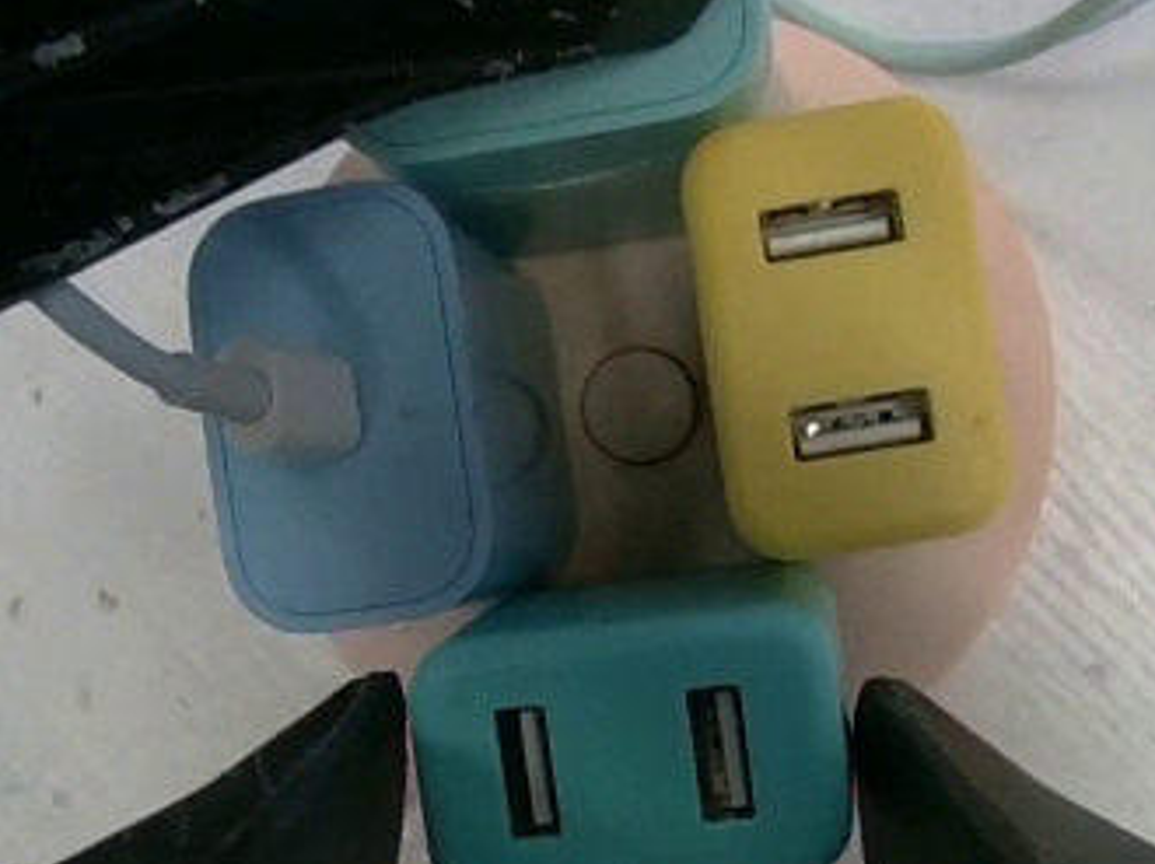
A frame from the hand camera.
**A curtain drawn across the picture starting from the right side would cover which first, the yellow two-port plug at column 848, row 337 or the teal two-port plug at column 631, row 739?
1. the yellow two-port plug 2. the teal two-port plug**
1. the yellow two-port plug

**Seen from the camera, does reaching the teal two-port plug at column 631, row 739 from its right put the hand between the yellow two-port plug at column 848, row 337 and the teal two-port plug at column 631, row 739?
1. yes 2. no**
1. yes

